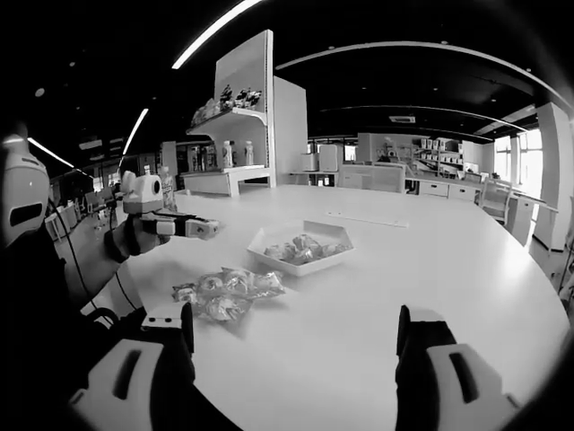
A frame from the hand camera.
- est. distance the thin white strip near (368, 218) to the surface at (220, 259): 452mm.
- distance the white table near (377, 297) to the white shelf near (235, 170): 1005mm.
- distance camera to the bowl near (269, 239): 431mm.
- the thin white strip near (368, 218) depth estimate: 578mm.
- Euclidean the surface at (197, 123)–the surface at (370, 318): 1577mm.
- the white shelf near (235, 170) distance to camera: 1040mm.
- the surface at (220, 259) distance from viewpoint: 364mm.
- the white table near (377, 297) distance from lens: 238mm.
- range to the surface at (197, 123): 1210mm.
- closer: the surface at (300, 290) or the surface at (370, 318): The surface at (370, 318).
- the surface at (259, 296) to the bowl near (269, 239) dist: 202mm.
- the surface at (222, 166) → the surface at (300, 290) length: 1160mm.
